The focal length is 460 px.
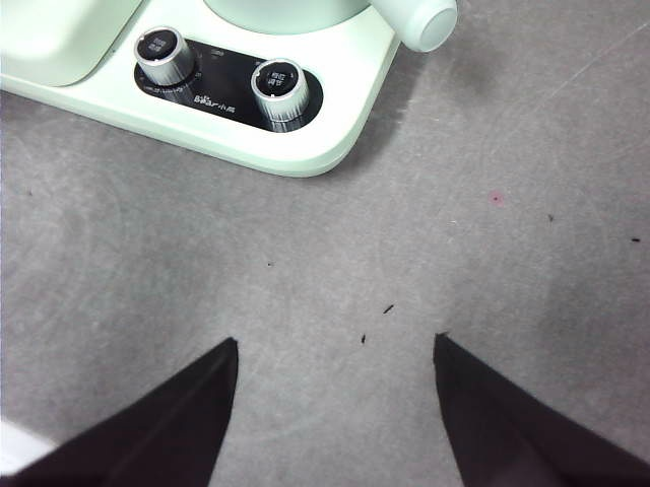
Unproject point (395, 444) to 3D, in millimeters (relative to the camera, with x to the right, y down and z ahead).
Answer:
(36, 119, 268)

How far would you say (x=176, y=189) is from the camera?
13.63 inches

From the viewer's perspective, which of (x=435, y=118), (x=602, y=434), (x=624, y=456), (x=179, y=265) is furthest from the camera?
(x=435, y=118)

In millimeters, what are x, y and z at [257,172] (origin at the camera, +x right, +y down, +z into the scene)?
(-57, -52, 345)

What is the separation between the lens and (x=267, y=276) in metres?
0.31

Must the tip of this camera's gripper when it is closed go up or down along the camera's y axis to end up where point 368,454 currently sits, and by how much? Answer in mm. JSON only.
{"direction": "down", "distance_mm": 94}

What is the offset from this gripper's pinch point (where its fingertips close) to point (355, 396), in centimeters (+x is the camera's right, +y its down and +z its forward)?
(1.3, 6.5, 15.7)

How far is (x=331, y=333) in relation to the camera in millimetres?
296

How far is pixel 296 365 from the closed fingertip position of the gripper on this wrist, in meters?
0.18

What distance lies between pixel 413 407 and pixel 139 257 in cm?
21.3

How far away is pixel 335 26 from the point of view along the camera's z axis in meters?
0.32

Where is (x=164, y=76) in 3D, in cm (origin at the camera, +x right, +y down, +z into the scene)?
(-11.0, -10.8, 29.9)

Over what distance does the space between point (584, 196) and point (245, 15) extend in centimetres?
26.0

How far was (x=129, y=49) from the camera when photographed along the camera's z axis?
32.5 cm

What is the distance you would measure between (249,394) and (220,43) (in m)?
0.24

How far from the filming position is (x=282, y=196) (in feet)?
1.10

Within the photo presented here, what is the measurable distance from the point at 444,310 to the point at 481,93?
172 mm

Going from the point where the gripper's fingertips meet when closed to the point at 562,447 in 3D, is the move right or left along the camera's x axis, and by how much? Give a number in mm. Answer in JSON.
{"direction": "right", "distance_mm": 34}

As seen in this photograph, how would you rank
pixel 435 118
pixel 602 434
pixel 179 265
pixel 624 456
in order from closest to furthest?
pixel 624 456 → pixel 602 434 → pixel 179 265 → pixel 435 118

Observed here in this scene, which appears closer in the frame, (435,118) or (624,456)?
(624,456)

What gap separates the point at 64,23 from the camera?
0.29m

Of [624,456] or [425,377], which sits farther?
[425,377]

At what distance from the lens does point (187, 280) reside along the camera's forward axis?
0.32 meters

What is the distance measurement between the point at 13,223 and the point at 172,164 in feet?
0.41

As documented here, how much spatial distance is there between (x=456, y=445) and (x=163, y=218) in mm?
287

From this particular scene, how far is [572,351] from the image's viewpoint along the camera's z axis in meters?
0.28

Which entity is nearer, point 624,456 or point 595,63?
point 624,456
